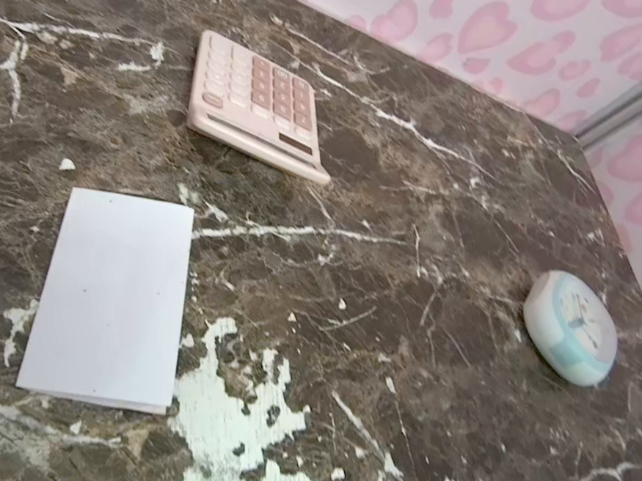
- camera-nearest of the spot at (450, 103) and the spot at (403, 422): The spot at (403, 422)
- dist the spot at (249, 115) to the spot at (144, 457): 9.9 inches
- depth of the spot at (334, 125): 19.8 inches
